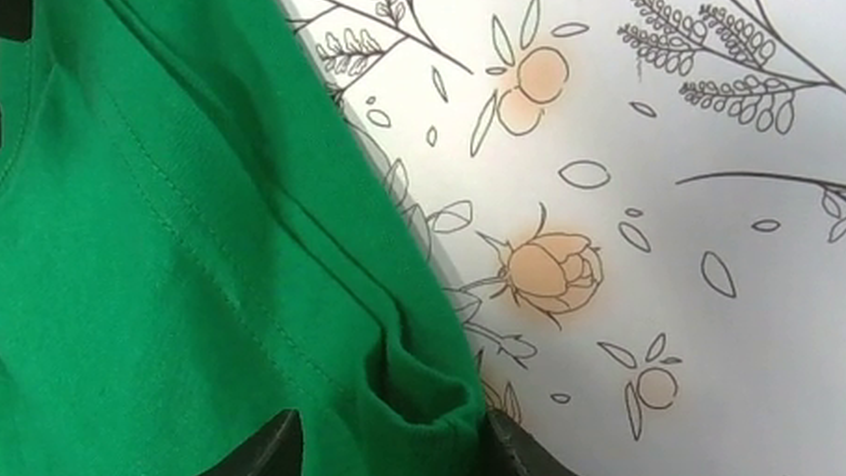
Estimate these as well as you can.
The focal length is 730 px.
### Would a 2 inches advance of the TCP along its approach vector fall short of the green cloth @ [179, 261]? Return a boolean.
False

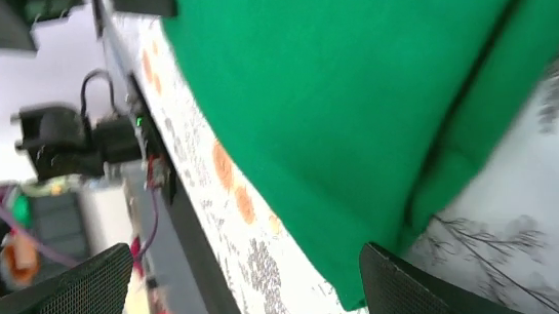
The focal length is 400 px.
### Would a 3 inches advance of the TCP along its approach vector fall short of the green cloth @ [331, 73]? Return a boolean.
False

